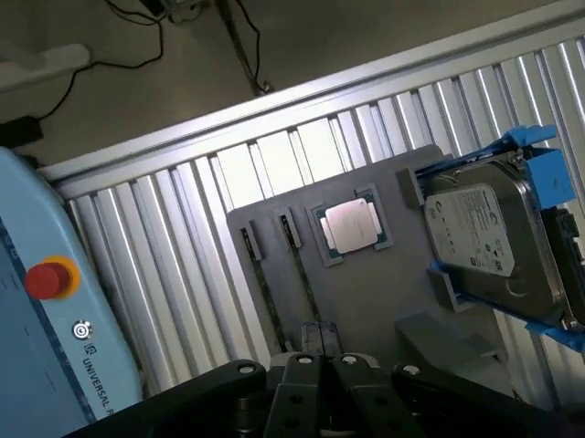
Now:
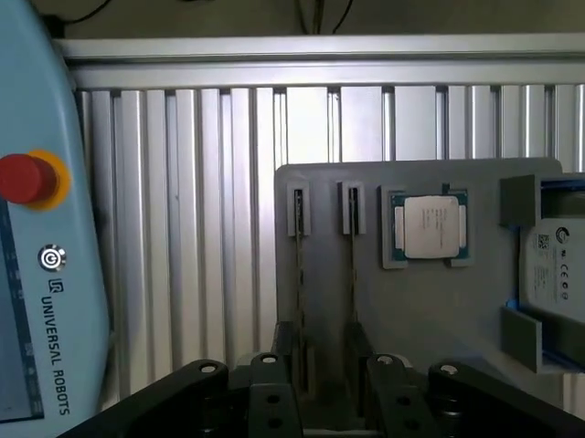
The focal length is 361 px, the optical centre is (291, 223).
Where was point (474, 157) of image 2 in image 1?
[373, 161]
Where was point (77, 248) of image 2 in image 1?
[97, 318]
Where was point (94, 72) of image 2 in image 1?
[73, 184]
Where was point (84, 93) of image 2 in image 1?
[71, 201]
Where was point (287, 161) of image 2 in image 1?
[233, 207]
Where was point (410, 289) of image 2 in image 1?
[353, 276]
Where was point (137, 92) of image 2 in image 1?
[109, 189]
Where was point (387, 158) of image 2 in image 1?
[306, 183]
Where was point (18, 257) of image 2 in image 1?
[58, 336]
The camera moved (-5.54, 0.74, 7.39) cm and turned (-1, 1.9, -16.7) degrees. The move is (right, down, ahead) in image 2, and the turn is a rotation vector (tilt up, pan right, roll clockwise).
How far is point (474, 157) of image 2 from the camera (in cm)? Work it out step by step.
In image 1: (373, 161)
Lens distortion: small
With the camera's turn undone = (373, 161) rotated by (1, -1.9, 16.7) degrees = (376, 179)
Parallax in x = 376 - 474 = -98 px
Pixels from centre = 376 - 291 = 85 px
Depth = (focal length · move right - pixels from centre · move ahead) / parallax = (361 · (-5.54) - 85 · 7.39) / (-98) = (-1999.94 - 628.15) / (-98) = -2628.09 / (-98) = 26.8 cm
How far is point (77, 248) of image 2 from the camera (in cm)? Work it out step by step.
In image 1: (97, 318)
Lens distortion: small
With the camera's turn undone = (97, 318) rotated by (1, -1.9, 16.7) degrees = (63, 251)
Parallax in x = 63 - 77 = -14 px
Pixels from centre = 63 - 291 = -228 px
Depth = (focal length · move right - pixels from centre · move ahead) / parallax = (361 · (-5.54) - (-228) · 7.39) / (-14) = (-1999.94 - (-1684.92)) / (-14) = -315.02 / (-14) = 22.5 cm
